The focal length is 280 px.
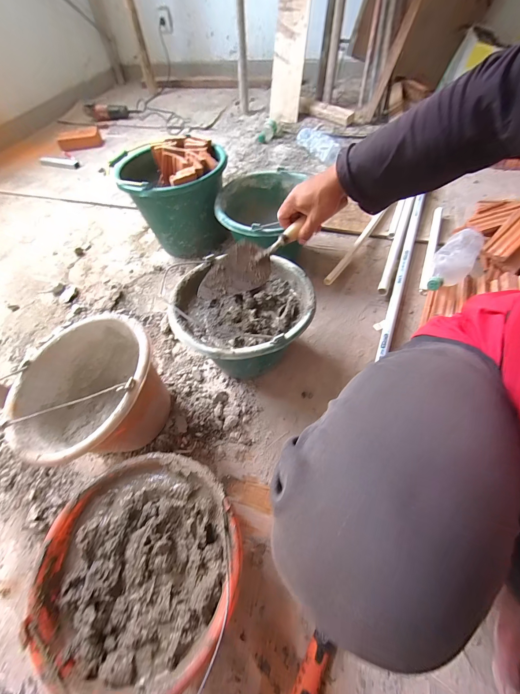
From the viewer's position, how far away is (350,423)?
195 mm

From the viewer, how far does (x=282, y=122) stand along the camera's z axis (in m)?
1.417

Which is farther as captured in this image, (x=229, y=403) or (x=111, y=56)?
(x=111, y=56)

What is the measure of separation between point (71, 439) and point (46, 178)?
1382mm

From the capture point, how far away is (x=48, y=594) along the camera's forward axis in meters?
0.311

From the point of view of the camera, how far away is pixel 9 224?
1064 mm

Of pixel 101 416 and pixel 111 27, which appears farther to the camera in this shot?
pixel 111 27

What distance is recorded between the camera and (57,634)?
0.940ft

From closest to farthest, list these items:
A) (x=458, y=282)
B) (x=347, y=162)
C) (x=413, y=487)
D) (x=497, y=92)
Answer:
(x=413, y=487) → (x=497, y=92) → (x=347, y=162) → (x=458, y=282)

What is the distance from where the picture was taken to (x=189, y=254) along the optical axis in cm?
87.4

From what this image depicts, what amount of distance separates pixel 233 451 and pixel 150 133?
5.691 feet

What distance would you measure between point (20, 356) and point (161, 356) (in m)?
0.377

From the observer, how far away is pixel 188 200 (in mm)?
720

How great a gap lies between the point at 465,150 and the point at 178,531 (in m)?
0.577

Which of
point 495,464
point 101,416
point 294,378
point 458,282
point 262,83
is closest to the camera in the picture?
point 495,464

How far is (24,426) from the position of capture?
43.4 centimetres

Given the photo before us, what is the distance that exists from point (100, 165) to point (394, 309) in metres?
1.444

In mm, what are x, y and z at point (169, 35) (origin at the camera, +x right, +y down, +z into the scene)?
(-572, -1957, 1852)

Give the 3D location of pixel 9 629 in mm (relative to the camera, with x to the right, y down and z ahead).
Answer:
(-383, 434, 395)

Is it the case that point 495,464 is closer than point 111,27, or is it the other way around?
point 495,464

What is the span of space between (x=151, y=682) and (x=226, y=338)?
1.435ft

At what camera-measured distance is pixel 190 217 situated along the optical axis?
30.20 inches

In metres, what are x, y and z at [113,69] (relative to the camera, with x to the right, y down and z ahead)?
(-0.977, -1.836, 1.929)
